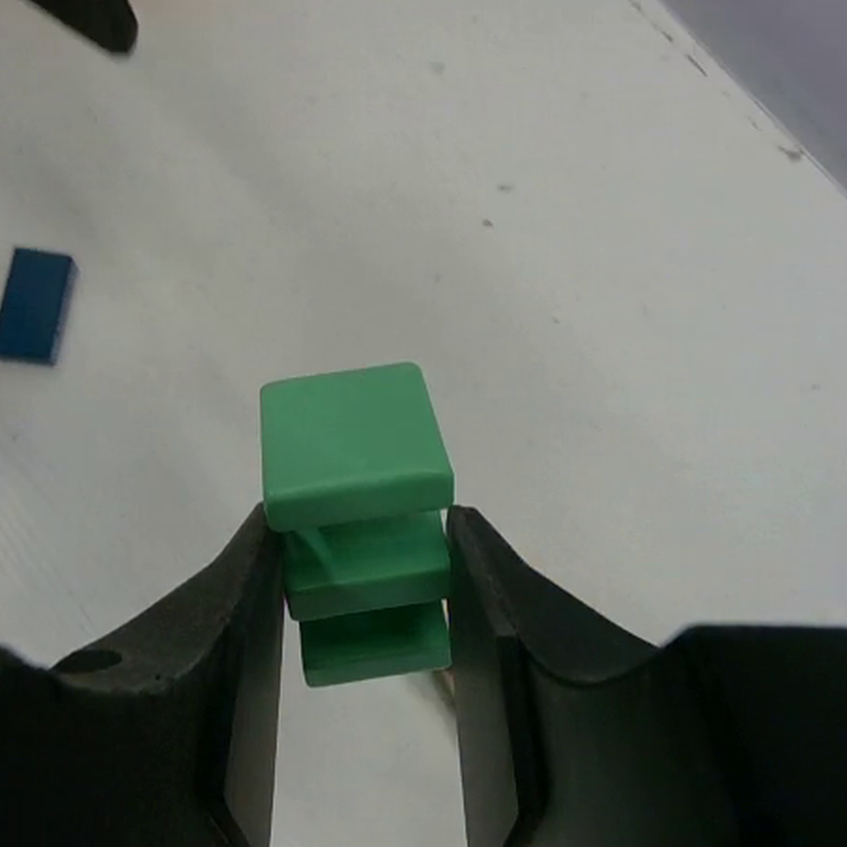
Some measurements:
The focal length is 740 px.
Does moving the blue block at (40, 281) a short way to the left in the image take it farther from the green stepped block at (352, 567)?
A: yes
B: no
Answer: A
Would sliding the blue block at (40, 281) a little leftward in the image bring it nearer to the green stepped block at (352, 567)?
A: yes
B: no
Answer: B
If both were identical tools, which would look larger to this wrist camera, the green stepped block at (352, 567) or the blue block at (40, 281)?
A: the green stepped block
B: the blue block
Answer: A
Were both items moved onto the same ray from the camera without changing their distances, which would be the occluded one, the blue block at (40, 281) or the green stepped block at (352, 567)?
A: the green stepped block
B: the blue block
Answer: B
